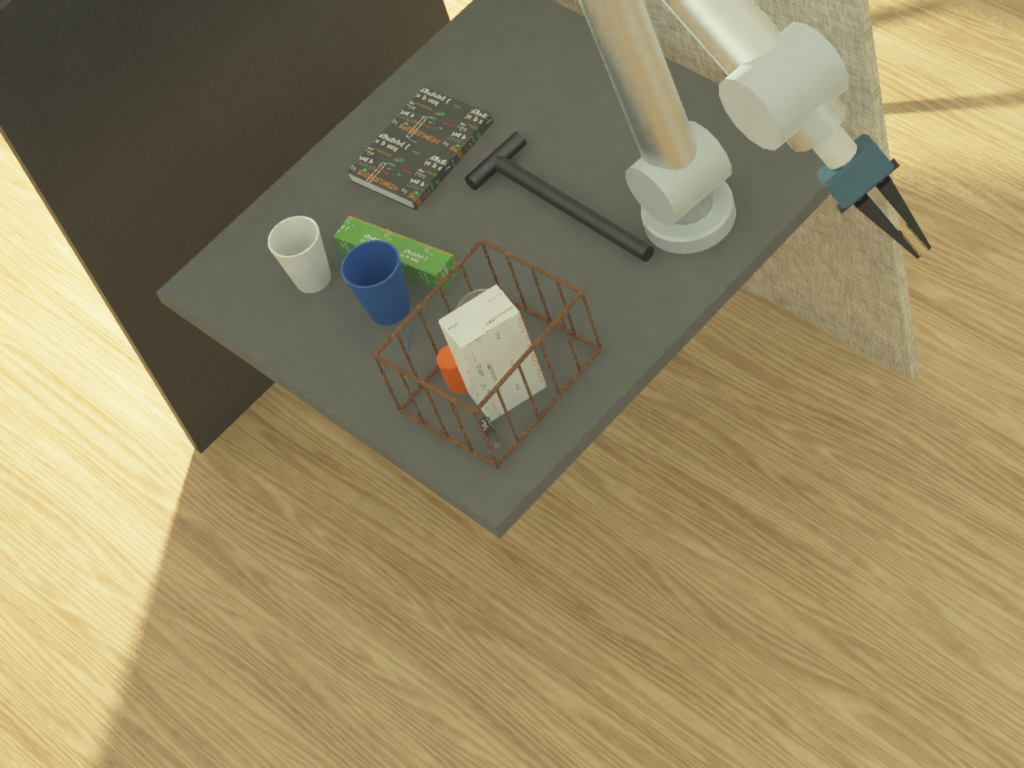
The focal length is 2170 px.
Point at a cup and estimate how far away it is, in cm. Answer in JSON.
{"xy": [301, 253], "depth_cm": 317.8}
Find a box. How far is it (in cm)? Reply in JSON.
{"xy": [410, 251], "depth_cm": 321.4}
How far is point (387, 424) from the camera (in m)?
3.085
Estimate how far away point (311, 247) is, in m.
3.181
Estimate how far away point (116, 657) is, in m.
3.708
